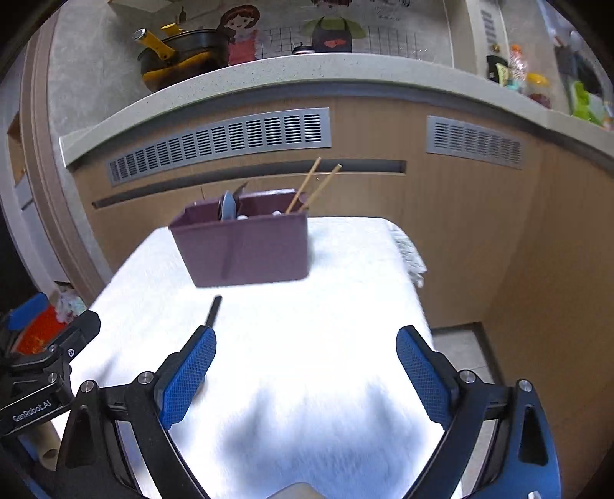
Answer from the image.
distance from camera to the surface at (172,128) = 38.9 cm
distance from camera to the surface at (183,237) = 27.6 cm
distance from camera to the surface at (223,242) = 28.4 cm
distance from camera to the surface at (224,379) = 21.1 cm
